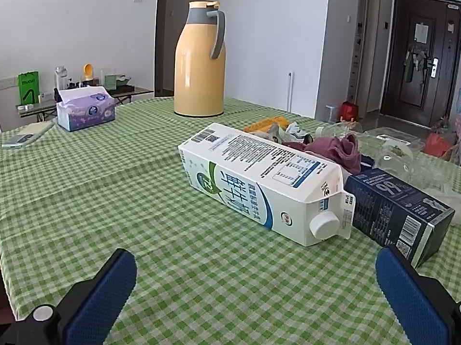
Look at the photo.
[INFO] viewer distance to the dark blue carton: 29.8 centimeters.
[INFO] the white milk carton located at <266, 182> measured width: 9.4 centimeters.
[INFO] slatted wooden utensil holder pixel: Not in this picture.
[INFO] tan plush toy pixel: Not found.
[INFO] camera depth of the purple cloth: 43.4 centimeters.
